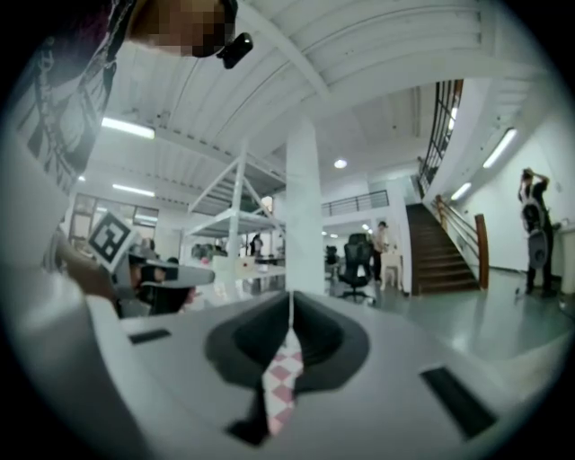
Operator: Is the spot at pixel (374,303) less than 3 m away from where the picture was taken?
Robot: Yes
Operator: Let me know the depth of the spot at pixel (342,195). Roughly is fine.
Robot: The camera is 6.5 m from the spot at pixel (342,195).
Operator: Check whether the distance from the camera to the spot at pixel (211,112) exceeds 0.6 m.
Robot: Yes
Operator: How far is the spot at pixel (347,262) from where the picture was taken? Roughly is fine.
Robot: Roughly 2.0 m from the viewpoint.
